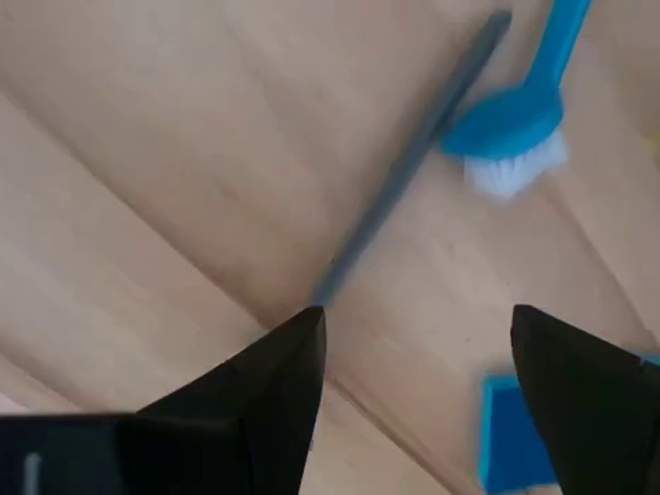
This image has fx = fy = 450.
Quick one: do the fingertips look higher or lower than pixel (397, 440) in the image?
The fingertips are higher in the image.
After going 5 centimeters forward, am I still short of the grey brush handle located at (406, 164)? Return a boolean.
true
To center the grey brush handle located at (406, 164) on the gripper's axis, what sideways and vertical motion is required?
Go 0.0 centimeters to the left and 2.6 centimeters up.
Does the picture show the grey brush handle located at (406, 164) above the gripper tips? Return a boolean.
True.
